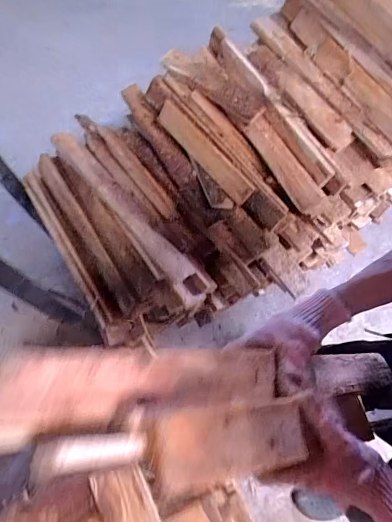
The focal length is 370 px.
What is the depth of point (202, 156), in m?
0.871
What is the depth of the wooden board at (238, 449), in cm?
32.4
